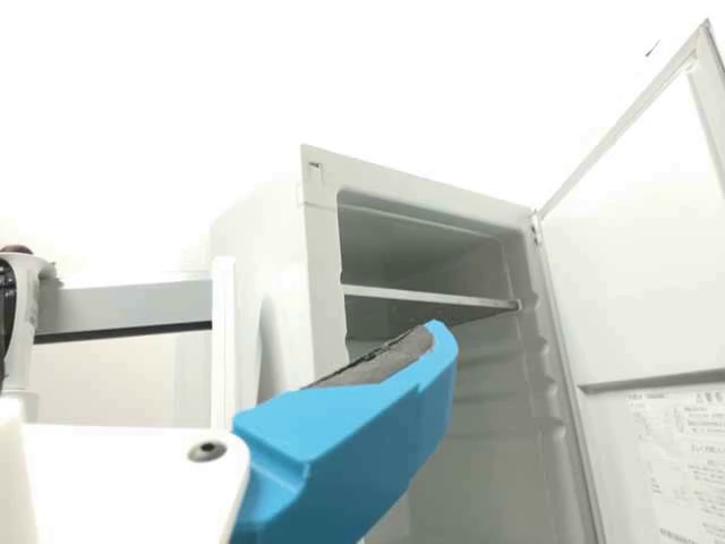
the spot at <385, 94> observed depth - 85.8 centimetres
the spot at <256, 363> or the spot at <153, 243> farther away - the spot at <153, 243>
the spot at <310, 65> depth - 91.5 centimetres
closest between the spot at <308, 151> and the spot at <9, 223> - the spot at <308, 151>
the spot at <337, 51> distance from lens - 91.5 centimetres
